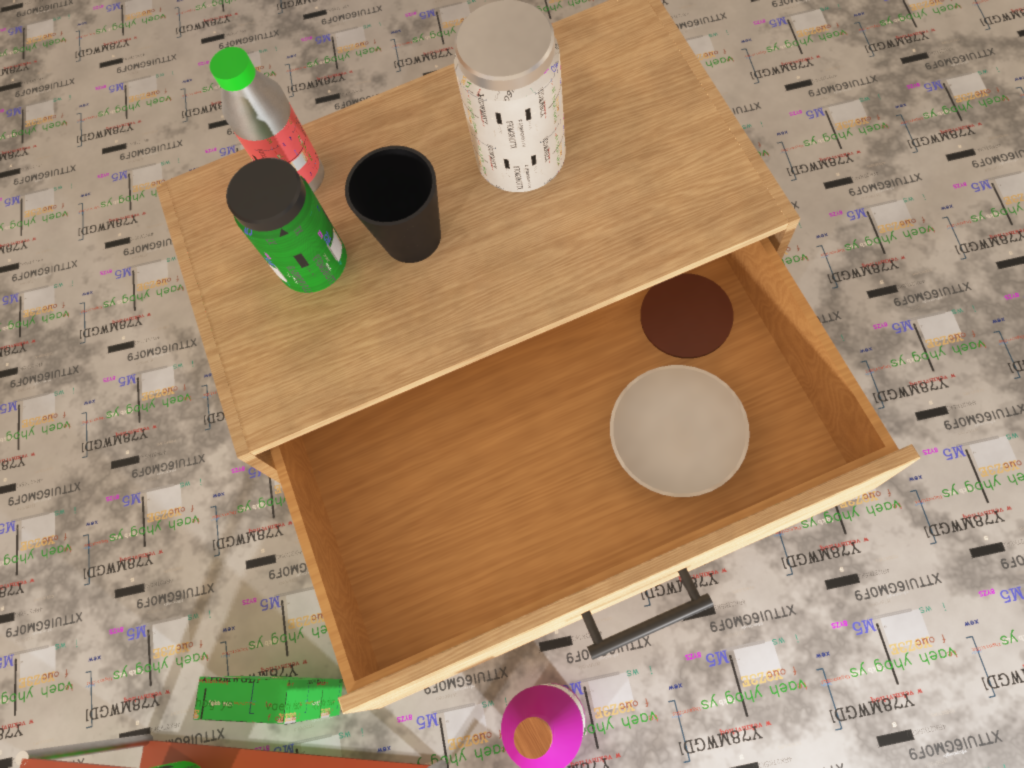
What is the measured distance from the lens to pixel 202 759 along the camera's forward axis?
942 mm

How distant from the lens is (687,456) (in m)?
0.742

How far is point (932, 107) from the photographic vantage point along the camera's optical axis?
1.145 m

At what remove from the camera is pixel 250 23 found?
132.0 cm

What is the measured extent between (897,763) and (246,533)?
0.800m

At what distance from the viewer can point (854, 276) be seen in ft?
3.516

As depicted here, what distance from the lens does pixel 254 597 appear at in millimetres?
1007

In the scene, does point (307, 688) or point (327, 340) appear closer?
point (327, 340)

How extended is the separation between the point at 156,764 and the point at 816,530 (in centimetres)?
82.0

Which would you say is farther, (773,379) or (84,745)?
(84,745)

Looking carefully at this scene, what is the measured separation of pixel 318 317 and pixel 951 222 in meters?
0.860

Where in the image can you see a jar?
[286, 224]

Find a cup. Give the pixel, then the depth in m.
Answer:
[396,197], 0.694 m

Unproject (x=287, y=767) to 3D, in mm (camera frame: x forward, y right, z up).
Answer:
(930, -256, -438)

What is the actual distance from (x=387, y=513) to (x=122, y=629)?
0.483 m

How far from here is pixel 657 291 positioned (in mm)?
799

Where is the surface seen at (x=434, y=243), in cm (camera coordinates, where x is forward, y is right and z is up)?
(69.0, -6.6, 11.9)

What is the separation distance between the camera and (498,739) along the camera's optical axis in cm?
92.6

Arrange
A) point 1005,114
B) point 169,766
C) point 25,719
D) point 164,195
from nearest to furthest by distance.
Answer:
point 164,195 → point 169,766 → point 25,719 → point 1005,114
